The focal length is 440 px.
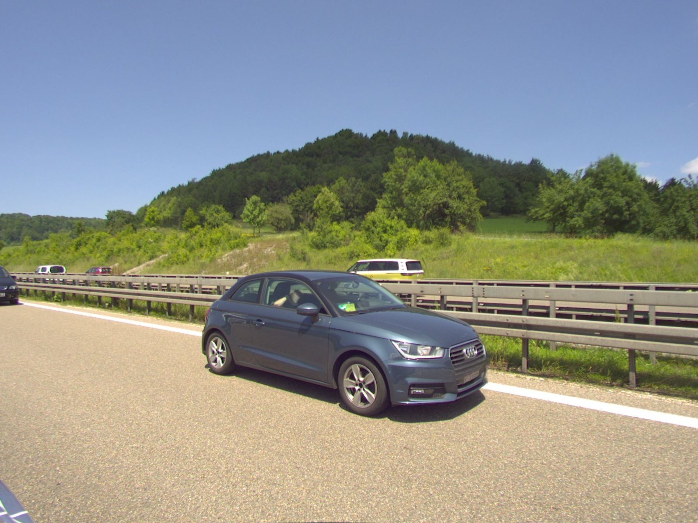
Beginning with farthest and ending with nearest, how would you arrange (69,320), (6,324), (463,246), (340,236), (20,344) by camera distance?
(340,236) > (463,246) > (69,320) > (6,324) > (20,344)

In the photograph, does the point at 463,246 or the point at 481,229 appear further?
the point at 481,229

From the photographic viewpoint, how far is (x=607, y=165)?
50.4 meters

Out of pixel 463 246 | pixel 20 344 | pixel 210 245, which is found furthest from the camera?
pixel 210 245

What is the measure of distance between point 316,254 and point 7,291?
99.8 ft

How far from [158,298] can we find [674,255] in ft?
88.7

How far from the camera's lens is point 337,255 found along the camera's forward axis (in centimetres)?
4169

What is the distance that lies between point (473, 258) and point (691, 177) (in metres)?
34.4

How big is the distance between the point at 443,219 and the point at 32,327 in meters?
50.2

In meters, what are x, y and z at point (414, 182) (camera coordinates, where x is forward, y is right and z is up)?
(57.82, 8.62, 10.10)

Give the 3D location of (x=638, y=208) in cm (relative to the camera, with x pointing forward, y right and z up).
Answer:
(4780, 3075, 545)

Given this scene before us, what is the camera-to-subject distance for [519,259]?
30.9m

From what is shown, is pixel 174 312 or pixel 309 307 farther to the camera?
pixel 174 312

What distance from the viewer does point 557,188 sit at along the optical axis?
53.7m

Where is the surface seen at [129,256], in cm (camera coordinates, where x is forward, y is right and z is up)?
(6831, -3530, 89)

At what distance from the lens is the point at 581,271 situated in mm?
26215

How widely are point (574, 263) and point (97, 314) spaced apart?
2577cm

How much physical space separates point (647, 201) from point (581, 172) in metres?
7.36

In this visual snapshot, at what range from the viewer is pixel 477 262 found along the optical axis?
32.0 m

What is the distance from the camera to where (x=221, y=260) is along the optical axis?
53963 mm

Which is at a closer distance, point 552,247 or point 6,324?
point 6,324

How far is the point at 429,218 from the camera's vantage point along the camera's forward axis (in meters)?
56.5

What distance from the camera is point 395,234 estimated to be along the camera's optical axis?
133ft
